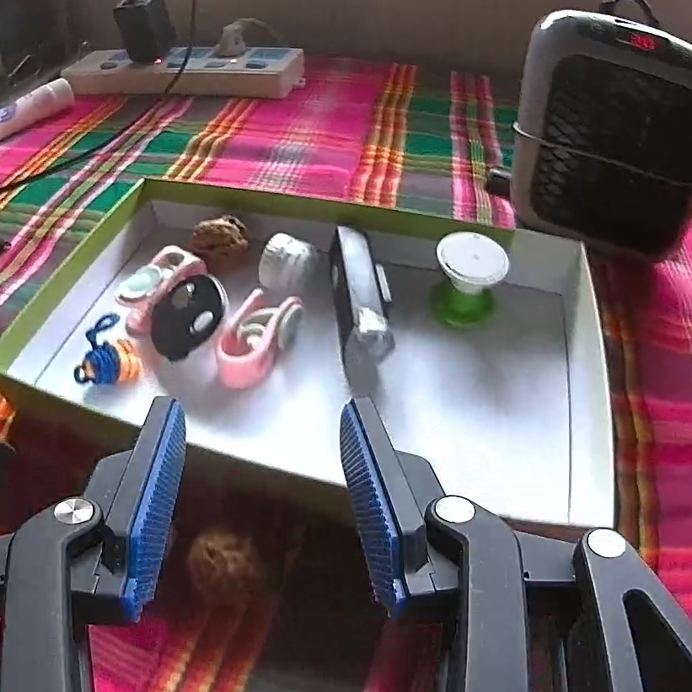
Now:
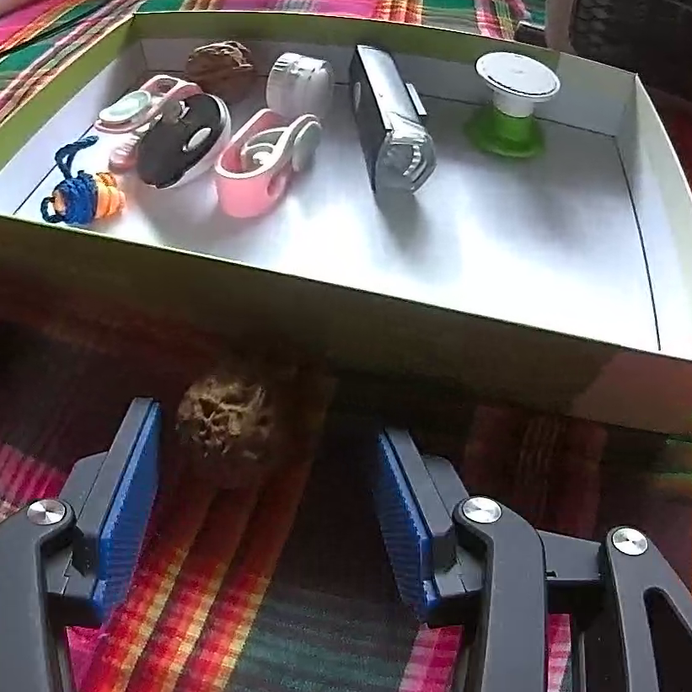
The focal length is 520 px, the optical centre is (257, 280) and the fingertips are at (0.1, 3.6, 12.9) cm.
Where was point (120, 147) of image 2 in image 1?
[135, 312]
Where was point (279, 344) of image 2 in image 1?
[264, 502]
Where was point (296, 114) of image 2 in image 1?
[283, 295]
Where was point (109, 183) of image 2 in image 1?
[128, 350]
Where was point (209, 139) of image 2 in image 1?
[211, 325]
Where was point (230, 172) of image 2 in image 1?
[227, 355]
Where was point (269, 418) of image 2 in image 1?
[255, 558]
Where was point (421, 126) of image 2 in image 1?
[384, 318]
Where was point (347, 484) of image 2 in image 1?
[313, 600]
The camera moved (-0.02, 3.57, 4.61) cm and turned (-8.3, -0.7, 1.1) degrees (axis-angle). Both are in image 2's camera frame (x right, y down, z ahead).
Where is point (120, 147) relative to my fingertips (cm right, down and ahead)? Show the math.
In image 1: (135, 312)
Lens distortion: too large to triangulate
Depth ≈ 20.4 cm
Right of the camera ≈ -5.7 cm
Down from the camera ≈ -5.5 cm
Offset = (right, down, depth) - fingertips = (-5.7, -5.5, 20.4) - (0.1, 3.6, 12.9) = (-5.8, -9.1, 7.5) cm
Would closing now pinch that exact spot? no
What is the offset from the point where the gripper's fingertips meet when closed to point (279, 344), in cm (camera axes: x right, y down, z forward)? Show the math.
In image 1: (264, 502)
Lens distortion: too large to triangulate
Depth ≈ 13.5 cm
Right of the camera = (x - centre x) · depth / focal length = (279 - 257) · 13.5 / 520 = 0.6 cm
Down from the camera = (y - centre y) · depth / focal length = (344 - 280) · 13.5 / 520 = 1.7 cm
Offset = (right, down, depth) - fingertips = (0.6, 1.7, 13.5) - (0.1, 3.6, 12.9) = (0.5, -1.9, 0.6) cm
Would closing now pinch that exact spot? maybe
